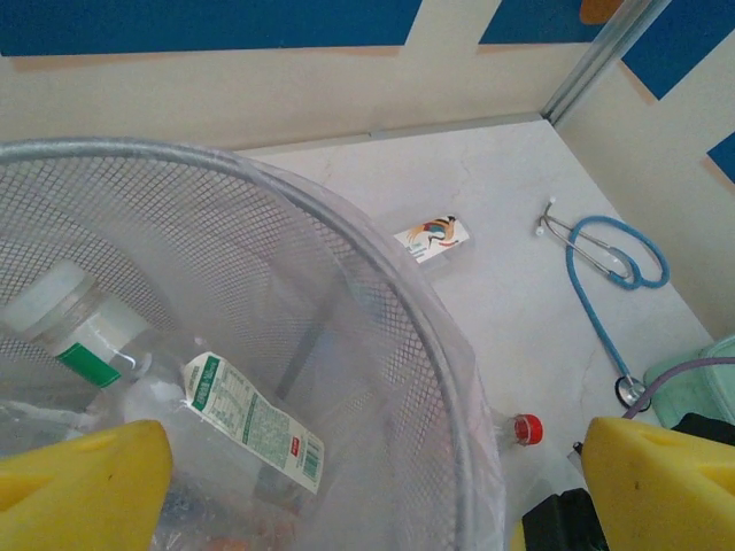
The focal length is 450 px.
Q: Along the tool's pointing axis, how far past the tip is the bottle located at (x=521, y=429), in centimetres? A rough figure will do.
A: The bottle located at (x=521, y=429) is 28 centimetres ahead.
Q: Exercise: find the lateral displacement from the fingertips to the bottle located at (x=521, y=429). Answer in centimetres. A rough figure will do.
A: For the bottle located at (x=521, y=429): 15 centimetres to the right.
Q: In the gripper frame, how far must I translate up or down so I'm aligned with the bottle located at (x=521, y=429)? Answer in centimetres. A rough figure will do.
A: The TCP, moving up or down in the gripper's frame to center on the bottle located at (x=521, y=429), needs to go 27 centimetres down.
